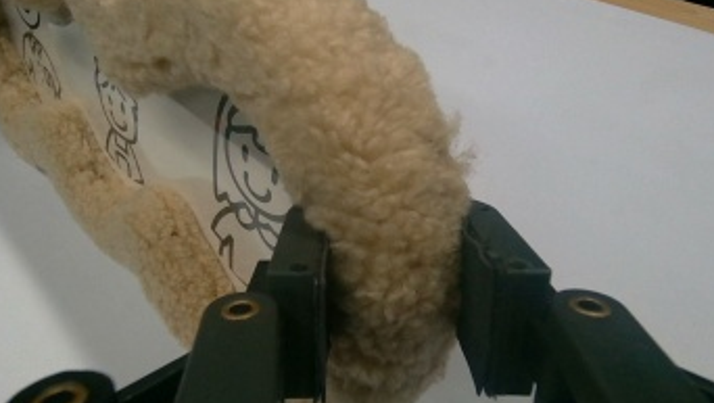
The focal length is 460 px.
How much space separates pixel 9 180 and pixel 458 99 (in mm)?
244

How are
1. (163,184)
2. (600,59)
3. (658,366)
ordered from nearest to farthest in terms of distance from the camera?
(658,366) < (163,184) < (600,59)

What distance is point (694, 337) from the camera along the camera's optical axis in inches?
6.71

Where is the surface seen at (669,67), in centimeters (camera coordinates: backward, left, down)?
(-29.9, -20.4, -8.7)

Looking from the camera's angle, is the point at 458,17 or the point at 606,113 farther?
the point at 458,17

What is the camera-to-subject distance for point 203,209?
144 mm

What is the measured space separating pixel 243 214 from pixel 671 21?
1.298 feet

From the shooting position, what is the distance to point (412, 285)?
0.086 metres

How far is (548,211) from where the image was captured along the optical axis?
0.696ft

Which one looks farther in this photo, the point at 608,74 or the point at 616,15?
the point at 616,15

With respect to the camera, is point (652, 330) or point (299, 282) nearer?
point (299, 282)

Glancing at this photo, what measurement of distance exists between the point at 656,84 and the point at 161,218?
29.8 cm

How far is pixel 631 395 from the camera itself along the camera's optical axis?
53 mm

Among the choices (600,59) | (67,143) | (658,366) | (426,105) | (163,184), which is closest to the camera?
(658,366)

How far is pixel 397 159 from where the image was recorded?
84 millimetres

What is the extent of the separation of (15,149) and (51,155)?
0.045m

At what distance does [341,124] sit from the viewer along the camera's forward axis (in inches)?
3.24

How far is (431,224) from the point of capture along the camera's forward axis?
0.284ft

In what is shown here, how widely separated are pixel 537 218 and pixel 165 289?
0.160m

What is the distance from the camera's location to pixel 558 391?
0.068 m

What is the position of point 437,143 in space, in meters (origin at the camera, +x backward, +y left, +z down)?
(-0.089, -0.016, -0.011)

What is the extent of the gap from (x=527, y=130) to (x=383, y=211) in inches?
7.67

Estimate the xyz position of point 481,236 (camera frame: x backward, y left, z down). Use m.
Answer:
(-0.085, -0.023, 0.007)
